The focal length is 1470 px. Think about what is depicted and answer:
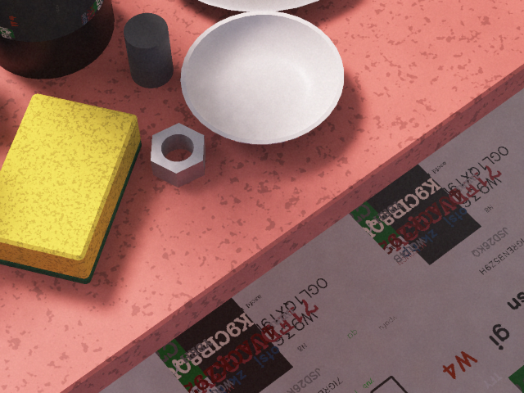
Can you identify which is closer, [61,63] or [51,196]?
[51,196]

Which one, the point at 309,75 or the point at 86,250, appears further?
the point at 309,75

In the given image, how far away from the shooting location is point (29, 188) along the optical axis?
0.869 metres

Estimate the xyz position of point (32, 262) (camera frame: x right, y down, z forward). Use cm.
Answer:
(-13.6, 3.9, 86.5)

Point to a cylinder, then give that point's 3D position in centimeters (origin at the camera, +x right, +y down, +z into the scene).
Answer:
[148,50], at (-7.0, -9.1, 91.0)

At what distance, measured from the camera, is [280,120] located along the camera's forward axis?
924mm

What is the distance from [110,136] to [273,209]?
4.29 inches

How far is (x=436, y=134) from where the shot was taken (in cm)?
92.9

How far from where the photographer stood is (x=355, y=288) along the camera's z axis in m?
1.619

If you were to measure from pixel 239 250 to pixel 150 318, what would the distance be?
0.225 ft

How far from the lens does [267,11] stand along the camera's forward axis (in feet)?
3.100

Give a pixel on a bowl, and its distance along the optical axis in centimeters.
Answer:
[262, 77], 94.2 centimeters

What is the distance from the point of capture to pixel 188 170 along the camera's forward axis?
35.26 inches

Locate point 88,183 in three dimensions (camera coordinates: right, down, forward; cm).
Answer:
(-10.3, -0.8, 87.0)

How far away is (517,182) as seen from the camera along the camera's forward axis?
5.527 feet

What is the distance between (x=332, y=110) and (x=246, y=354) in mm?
690

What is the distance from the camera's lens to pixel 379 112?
930 millimetres

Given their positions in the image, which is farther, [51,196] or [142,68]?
[142,68]
